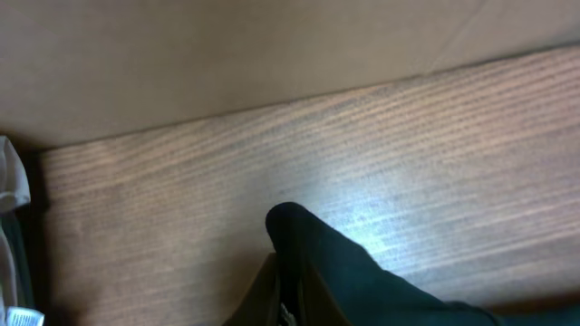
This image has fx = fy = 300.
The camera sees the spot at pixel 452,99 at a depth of 0.263 m.
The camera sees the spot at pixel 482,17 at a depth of 0.196 m.
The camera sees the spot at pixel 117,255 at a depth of 0.234 m.
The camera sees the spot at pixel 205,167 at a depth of 0.253 m.
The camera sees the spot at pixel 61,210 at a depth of 0.247 m.
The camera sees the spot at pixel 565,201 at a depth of 0.233 m.
